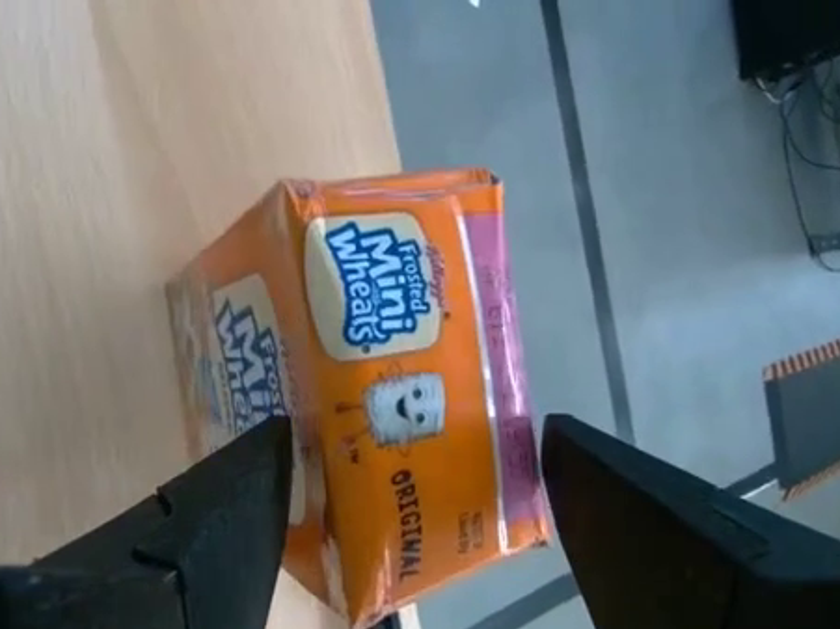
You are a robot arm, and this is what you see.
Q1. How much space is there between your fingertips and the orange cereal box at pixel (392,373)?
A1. Around 22 mm to the orange cereal box at pixel (392,373).

